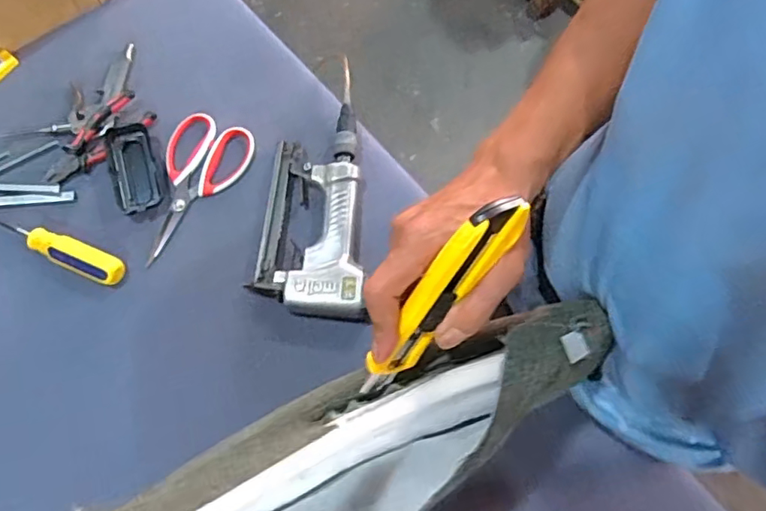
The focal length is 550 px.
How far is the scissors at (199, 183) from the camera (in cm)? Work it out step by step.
Edge pixels: (148, 257), (254, 153)
True span across the line of sight ≈ 17.5 cm
Span in pixels = √((254 − 148)² + (257 − 153)²) = 148 px
Depth = focal length × true span / span in pixels = 550 × 17.5 / 148 = 65.0 cm
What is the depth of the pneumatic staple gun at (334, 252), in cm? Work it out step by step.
Edge pixels: (344, 57), (351, 321)
True span across the line of sight ≈ 29.9 cm
Span in pixels = √((351 − 344)² + (321 − 57)²) = 264 px
Depth = focal length × true span / span in pixels = 550 × 29.9 / 264 = 62.3 cm
